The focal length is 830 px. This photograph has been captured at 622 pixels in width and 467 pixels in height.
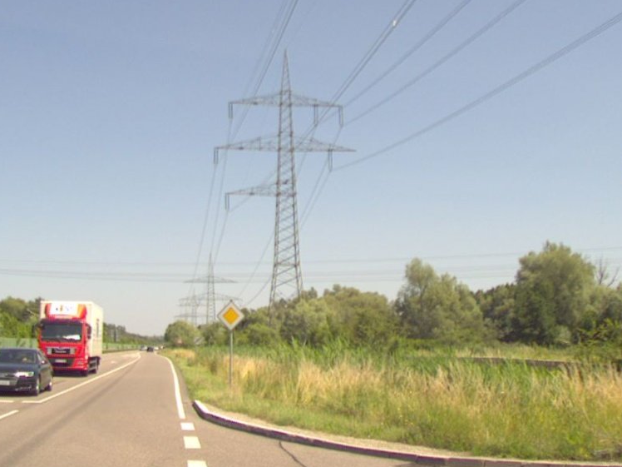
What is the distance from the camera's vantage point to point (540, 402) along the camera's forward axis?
47.9ft

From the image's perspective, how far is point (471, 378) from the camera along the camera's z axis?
1682 cm

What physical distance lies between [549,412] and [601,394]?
821 millimetres

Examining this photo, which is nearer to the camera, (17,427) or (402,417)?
(402,417)

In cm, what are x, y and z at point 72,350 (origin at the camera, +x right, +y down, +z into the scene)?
(-1127, 531, 3807)

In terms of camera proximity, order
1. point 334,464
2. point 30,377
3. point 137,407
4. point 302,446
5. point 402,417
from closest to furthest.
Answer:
point 334,464, point 302,446, point 402,417, point 137,407, point 30,377

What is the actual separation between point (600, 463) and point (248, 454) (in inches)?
193

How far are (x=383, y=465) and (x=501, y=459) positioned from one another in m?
1.58

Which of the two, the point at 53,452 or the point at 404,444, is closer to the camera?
the point at 53,452

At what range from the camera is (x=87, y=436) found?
1397cm

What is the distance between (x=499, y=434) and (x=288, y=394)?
9.59 meters

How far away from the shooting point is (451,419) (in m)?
12.6

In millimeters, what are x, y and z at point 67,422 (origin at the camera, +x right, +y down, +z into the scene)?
(-5036, 3776, 16512)

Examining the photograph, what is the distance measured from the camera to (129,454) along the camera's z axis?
37.9ft

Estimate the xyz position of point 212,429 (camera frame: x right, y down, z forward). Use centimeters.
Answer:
(-196, 377, 1600)

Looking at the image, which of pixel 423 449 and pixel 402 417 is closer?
pixel 423 449

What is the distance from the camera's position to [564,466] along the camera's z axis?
992 cm

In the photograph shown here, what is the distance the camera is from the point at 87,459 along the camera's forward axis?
11.0 m

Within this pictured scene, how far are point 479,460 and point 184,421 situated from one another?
8.46 metres

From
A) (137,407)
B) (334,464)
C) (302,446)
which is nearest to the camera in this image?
(334,464)

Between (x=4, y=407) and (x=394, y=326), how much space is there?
103 ft

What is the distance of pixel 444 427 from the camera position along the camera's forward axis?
1238 cm

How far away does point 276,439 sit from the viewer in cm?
1396
